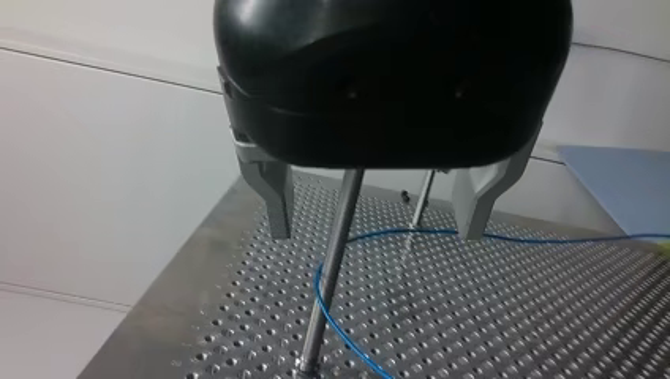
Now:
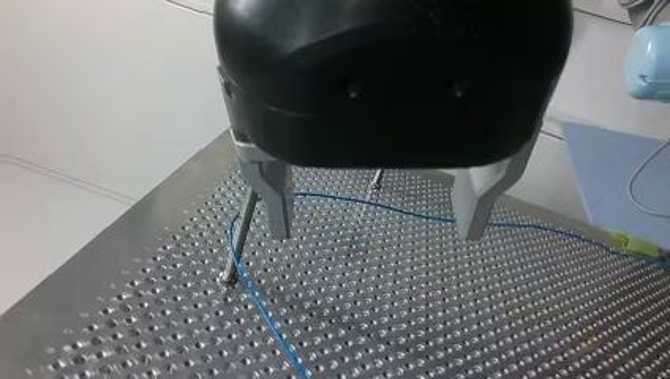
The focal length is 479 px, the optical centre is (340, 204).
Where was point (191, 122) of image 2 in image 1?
[165, 198]
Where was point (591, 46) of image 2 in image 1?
[570, 70]
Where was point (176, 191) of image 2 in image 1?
[199, 261]
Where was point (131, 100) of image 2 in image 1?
[94, 183]
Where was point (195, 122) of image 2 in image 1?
[169, 198]
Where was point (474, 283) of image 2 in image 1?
[586, 324]
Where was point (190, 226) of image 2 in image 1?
[231, 303]
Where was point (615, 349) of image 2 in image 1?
out of view
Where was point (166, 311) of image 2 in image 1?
out of view
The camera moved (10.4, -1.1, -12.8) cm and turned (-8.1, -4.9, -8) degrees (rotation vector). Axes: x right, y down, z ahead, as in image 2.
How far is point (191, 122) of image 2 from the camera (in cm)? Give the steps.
Same point in image 1: (165, 198)
Lens distortion: small
With the camera's turn undone = (165, 198) rotated by (8.1, 4.9, 8) degrees = (215, 110)
Parallax in x = 215 − 191 = 24 px
Pixels from centre = 215 − 340 = -125 px
Depth = (focal length × move right − pixels from centre × move ahead) / parallax = (479 × 10.4 − (-125) × (-12.8)) / 24 = (4981.6 − 1600) / 24 = 3381.6 / 24 = 140.9 cm
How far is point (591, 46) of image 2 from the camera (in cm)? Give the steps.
Same point in image 1: (570, 70)
Lens distortion: small
With the camera's turn undone = (570, 70) rotated by (8.1, 4.9, 8) degrees = (659, 25)
Parallax in x = 659 − 591 = 68 px
Pixels from centre = 659 − 340 = 319 px
Depth = (focal length × move right − pixels from centre × move ahead) / parallax = (479 × 10.4 − 319 × (-12.8)) / 68 = (4981.6 − (-4083.2)) / 68 = 9064.8 / 68 = 133.3 cm
